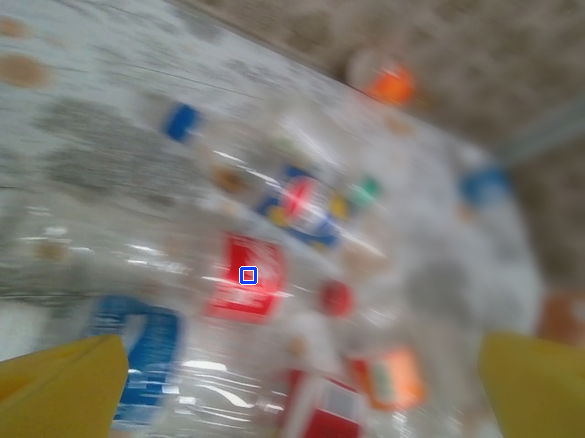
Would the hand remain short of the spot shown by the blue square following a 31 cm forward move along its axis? No.
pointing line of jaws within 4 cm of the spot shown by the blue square No.
